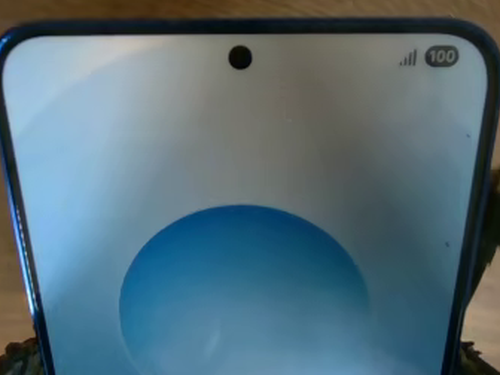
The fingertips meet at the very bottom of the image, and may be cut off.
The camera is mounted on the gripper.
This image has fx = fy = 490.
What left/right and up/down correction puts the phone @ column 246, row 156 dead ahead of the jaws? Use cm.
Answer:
left by 0.1, then up by 4.5
